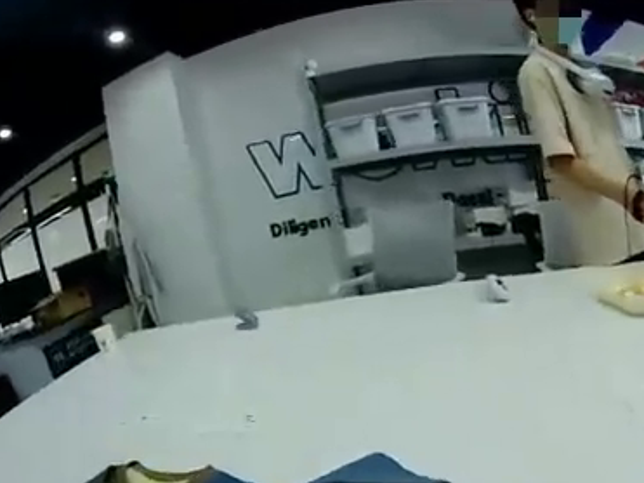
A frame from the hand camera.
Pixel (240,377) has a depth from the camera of sixty-one centimetres.
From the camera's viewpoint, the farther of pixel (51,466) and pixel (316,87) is pixel (316,87).
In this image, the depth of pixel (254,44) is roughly two hundred sixty-four centimetres.
